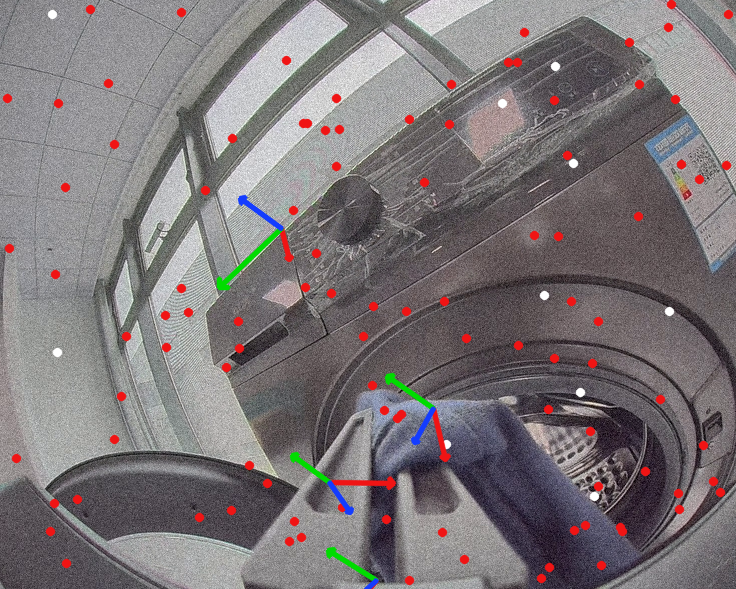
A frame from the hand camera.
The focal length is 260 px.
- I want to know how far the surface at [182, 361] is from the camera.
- approx. 1.9 meters
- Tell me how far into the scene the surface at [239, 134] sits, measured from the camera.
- approx. 1.4 meters
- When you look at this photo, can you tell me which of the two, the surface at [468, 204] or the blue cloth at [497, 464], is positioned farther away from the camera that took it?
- the surface at [468, 204]
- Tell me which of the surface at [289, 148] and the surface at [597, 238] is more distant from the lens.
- the surface at [289, 148]
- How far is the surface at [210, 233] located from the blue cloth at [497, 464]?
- approx. 1.7 meters
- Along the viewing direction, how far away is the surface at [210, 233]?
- approx. 1.4 meters
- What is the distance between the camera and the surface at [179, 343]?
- approx. 1.9 meters
